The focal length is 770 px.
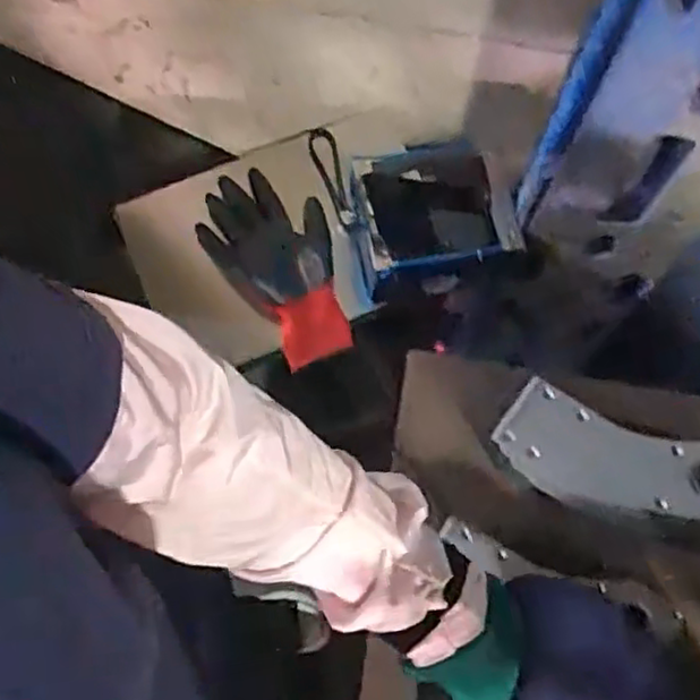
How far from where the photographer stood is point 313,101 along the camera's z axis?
0.891 meters

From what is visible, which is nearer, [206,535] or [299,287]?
[206,535]

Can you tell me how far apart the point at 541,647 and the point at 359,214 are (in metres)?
0.500

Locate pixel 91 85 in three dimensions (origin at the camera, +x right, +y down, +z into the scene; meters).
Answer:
(-0.310, -0.316, 0.921)

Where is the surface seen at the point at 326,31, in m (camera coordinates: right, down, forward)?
(-0.024, -0.326, 0.795)

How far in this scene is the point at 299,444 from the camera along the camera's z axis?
37.6 cm

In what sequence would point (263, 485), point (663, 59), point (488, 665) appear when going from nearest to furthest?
point (263, 485)
point (488, 665)
point (663, 59)

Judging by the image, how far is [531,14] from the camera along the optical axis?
0.746 meters

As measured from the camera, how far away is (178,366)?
347 millimetres

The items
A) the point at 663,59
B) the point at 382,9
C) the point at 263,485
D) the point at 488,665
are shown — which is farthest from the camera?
the point at 382,9

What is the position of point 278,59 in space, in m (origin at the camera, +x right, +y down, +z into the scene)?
(-0.078, -0.315, 0.842)

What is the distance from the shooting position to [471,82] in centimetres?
83.5

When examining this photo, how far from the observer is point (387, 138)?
0.930m

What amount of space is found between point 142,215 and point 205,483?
0.537m

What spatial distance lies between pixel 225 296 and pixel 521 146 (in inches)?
15.18

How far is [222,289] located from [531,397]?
359 millimetres

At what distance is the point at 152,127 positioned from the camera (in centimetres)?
96.5

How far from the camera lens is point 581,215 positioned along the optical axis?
0.708 meters

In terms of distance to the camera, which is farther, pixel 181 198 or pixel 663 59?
pixel 181 198

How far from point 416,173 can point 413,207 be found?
38mm

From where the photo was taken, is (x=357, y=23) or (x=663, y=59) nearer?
(x=663, y=59)

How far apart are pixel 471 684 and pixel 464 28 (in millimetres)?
617

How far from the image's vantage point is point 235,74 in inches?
34.23
